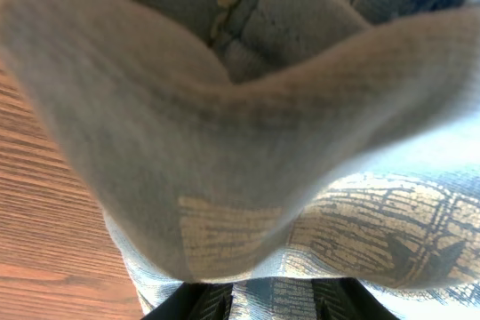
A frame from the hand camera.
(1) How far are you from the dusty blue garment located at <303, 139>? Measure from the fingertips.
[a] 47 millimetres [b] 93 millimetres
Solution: a
